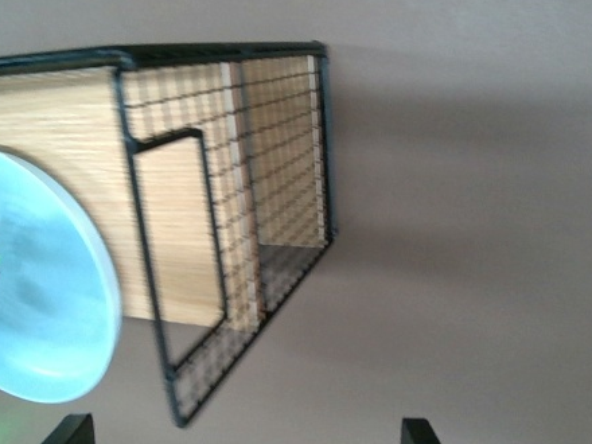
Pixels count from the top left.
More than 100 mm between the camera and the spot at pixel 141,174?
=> yes
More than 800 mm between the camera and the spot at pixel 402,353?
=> no
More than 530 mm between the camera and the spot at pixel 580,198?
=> no
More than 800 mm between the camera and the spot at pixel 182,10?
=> no
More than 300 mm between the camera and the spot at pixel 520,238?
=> yes
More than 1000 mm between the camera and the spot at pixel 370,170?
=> no
